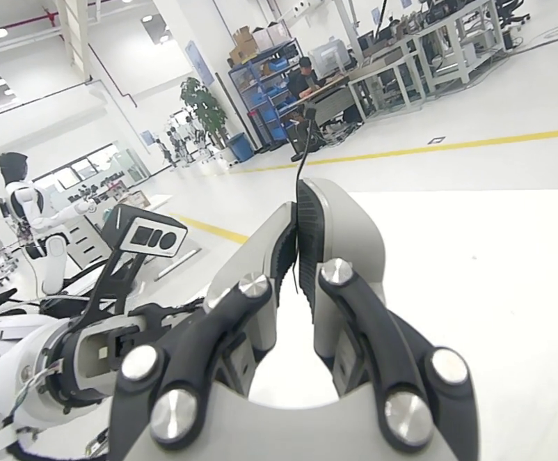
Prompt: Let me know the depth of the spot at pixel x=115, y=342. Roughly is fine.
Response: about 21 cm

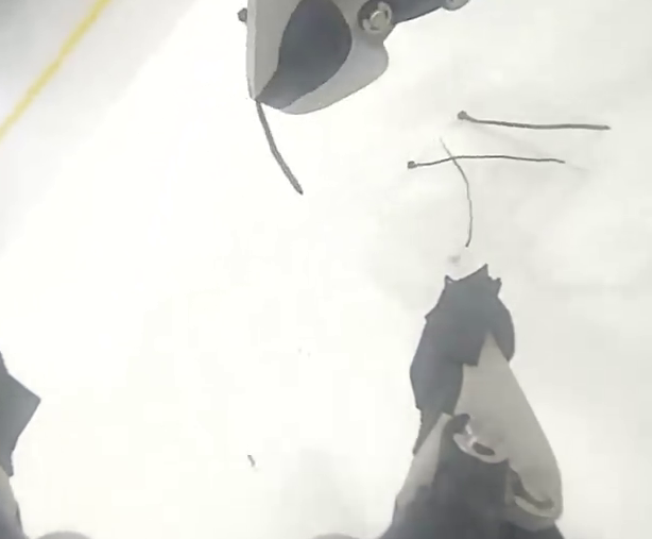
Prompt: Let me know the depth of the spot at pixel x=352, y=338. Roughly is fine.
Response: about 32 cm

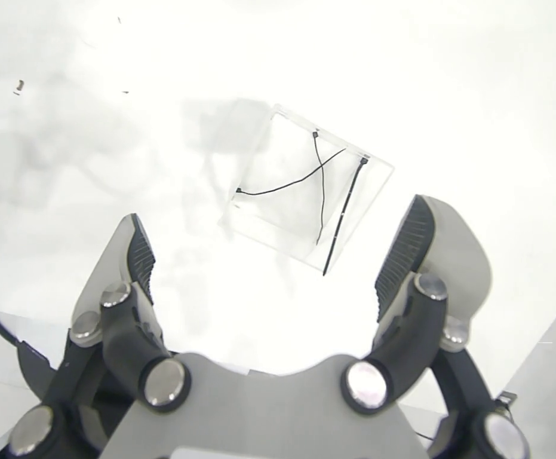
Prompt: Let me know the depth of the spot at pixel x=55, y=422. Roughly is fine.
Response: about 7 cm

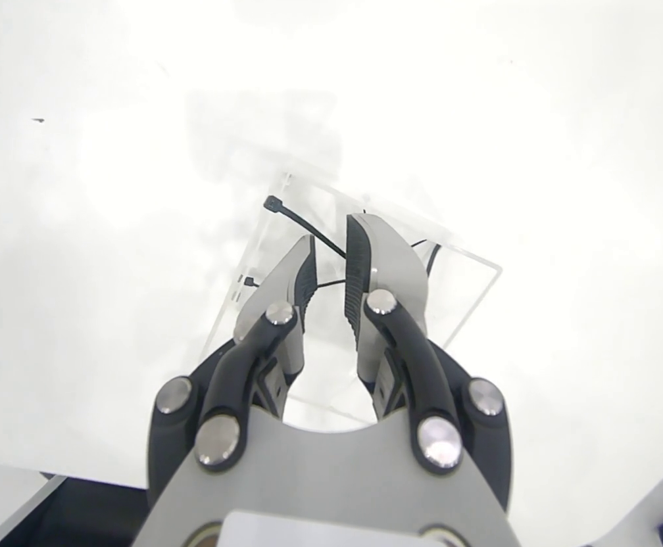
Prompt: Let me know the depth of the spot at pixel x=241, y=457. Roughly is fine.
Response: about 6 cm

